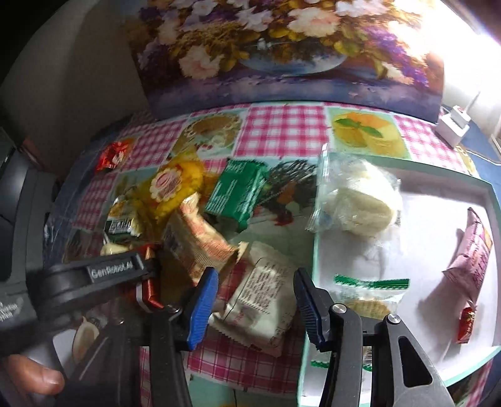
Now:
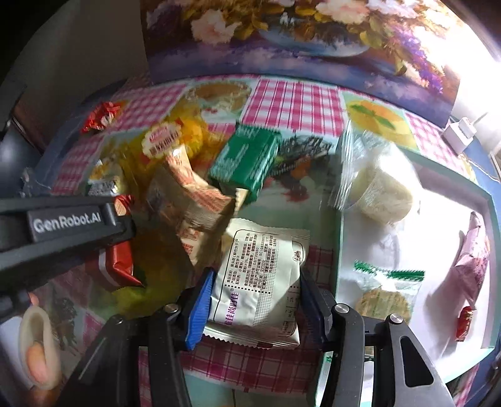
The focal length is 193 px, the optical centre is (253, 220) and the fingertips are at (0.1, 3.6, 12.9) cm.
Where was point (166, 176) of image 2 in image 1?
[180, 224]
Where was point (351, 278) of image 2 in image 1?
[332, 290]
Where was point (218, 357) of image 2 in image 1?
[221, 361]
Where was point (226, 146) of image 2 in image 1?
[218, 183]
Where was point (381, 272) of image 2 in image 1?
[362, 283]
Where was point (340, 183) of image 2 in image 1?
[316, 206]
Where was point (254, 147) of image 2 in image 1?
[241, 181]
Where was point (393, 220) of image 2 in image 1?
[374, 233]
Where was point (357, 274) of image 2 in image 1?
[338, 286]
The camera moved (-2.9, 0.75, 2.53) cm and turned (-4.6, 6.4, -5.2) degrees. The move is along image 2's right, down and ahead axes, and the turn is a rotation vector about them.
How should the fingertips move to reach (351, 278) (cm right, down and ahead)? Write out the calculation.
Same point in image 1: (332, 290)
Lens distortion: too large to triangulate
Depth by eye: about 12.7 cm
Right of the camera: about 7.4 cm
Down from the camera: about 4.4 cm
From the fingertips = (right, down, depth) - fingertips = (7.4, 4.4, 12.7) - (0.1, 3.6, 12.9) = (7.3, 0.8, -0.2) cm
Is that point where the fingertips would close? no
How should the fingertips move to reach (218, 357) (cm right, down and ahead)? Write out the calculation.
Same point in image 1: (221, 361)
Lens distortion: too large to triangulate
Depth by eye: about 11.7 cm
Right of the camera: about -2.7 cm
Down from the camera: about 10.4 cm
From the fingertips = (right, down, depth) - fingertips = (-2.7, 10.4, 11.7) - (0.1, 3.6, 12.9) = (-2.8, 6.8, -1.2) cm
Is that point where the fingertips would close? no
